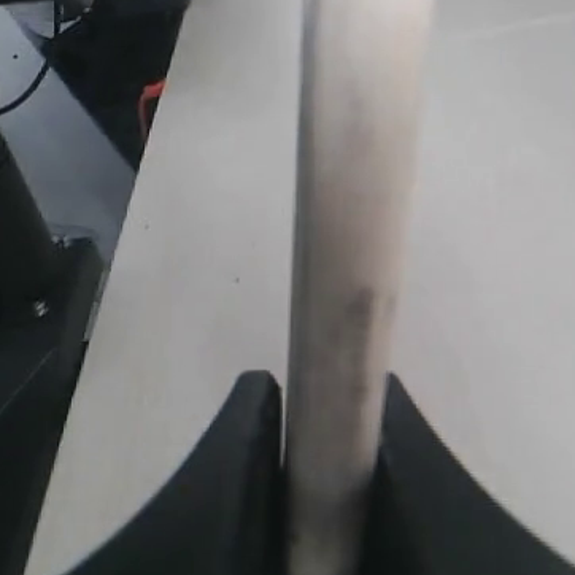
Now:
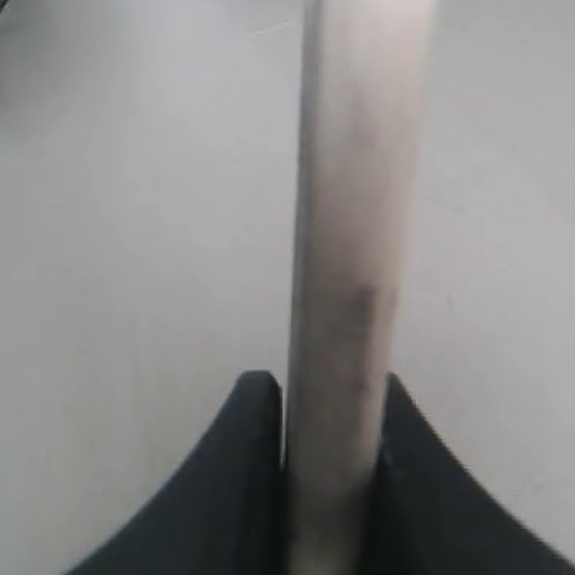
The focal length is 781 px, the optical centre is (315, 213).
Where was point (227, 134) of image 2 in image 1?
[455, 140]
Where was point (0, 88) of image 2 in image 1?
[216, 56]
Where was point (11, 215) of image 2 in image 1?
[257, 187]
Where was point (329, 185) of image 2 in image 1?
moved
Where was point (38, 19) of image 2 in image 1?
out of view
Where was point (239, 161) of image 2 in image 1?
[472, 170]
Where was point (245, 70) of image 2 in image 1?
[462, 76]
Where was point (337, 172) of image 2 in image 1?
moved
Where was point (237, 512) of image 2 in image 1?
on the gripper
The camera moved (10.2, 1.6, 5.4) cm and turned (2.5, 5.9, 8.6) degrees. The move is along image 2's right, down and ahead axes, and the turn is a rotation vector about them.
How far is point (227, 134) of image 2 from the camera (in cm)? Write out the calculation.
Match in image 1: (455, 140)
Lens distortion: small
With the camera's turn undone = (455, 140) rotated by (-2.5, -5.9, -8.6) degrees = (363, 161)
Disparity in x = 363 - 227 = 136 px
Pixels from centre = 363 - 315 = 48 px
Depth = (focal length * move right - pixels from centre * move ahead) / disparity = (781 * 10.2 - 48 * 5.4) / 136 = (7966.2 - 259.2) / 136 = 7707 / 136 = 56.7 cm
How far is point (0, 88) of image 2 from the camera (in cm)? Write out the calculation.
Match in image 1: (216, 56)
Lens distortion: small
With the camera's turn undone = (216, 56) rotated by (-2.5, -5.9, -8.6) degrees = (114, 111)
Disparity in x = 114 - 0 = 114 px
Pixels from centre = 114 - 315 = -201 px
Depth = (focal length * move right - pixels from centre * move ahead) / disparity = (781 * 10.2 - (-201) * 5.4) / 114 = (7966.2 - (-1085.4)) / 114 = 9051.6 / 114 = 79.4 cm
